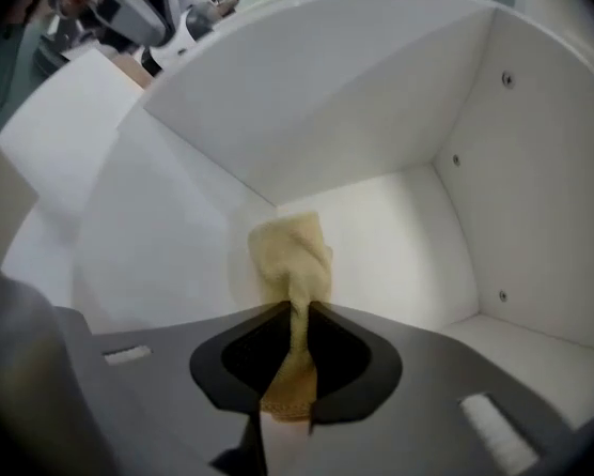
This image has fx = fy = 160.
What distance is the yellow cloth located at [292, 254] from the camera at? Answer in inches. The distance between the lens and the yellow cloth located at [292, 254] is 4.1 inches.
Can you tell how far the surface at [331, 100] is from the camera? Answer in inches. The surface at [331, 100] appears at a camera distance of 4.2 inches.
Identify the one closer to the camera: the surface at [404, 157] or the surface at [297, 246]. In the comparison between the surface at [404, 157] and the surface at [297, 246], the closer to the camera is the surface at [297, 246].
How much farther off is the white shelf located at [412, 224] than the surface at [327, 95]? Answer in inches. The difference in camera distance, the white shelf located at [412, 224] minus the surface at [327, 95], is 4.2 inches.
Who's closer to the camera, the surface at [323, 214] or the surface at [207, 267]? Comparing how far the surface at [323, 214] and the surface at [207, 267] are from the camera, the nearer is the surface at [207, 267].
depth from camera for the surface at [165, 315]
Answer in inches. The surface at [165, 315] is at a depth of 3.9 inches.
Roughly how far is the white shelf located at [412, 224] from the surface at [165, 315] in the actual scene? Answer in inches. As the crow flies, the white shelf located at [412, 224] to the surface at [165, 315] is 12.0 inches.
